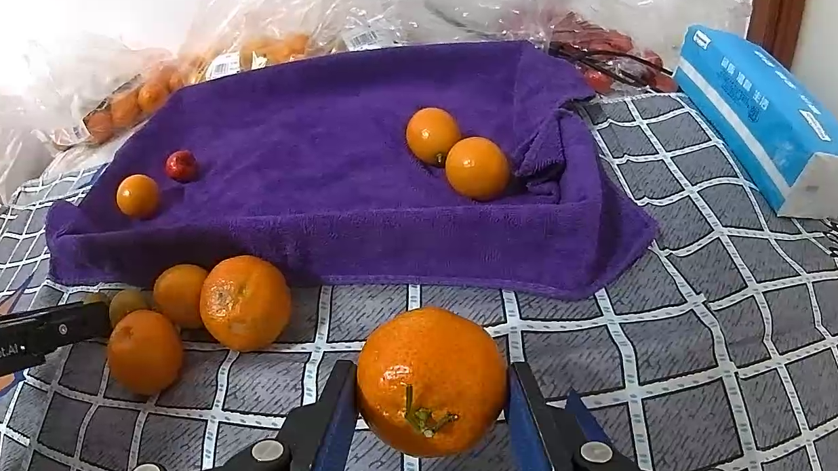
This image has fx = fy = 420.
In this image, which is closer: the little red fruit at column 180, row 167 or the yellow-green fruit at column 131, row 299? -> yellow-green fruit
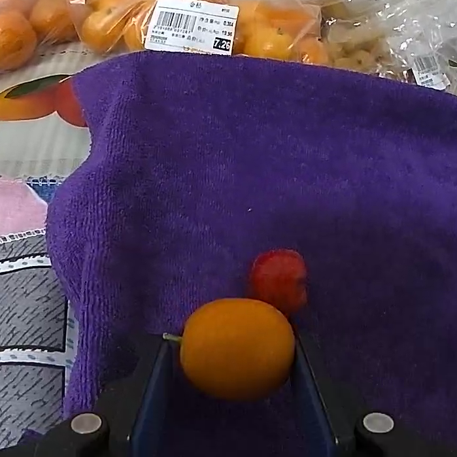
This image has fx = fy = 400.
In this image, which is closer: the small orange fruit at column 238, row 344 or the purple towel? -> small orange fruit
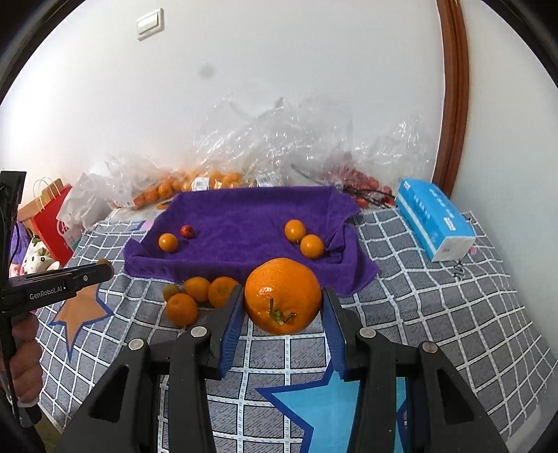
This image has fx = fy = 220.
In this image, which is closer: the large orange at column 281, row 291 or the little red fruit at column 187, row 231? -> large orange
